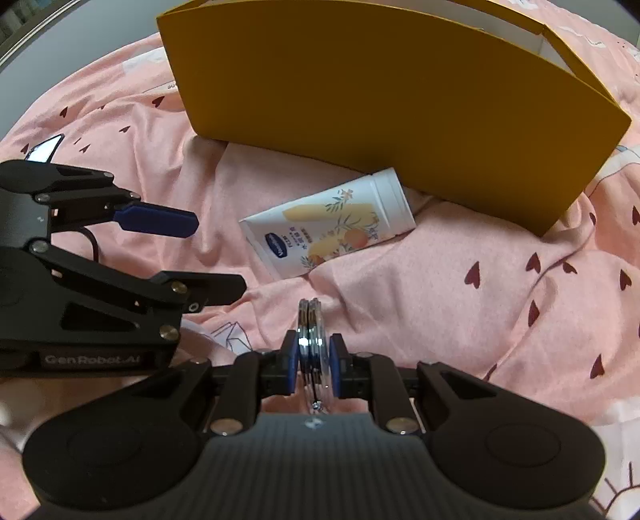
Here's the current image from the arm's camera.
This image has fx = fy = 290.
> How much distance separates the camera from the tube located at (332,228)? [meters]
about 0.185 m
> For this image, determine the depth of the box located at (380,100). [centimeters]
about 14.2 cm
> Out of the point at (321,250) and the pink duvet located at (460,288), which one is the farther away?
the point at (321,250)
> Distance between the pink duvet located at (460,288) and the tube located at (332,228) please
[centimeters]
about 8.5 cm
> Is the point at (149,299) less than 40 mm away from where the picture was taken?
no
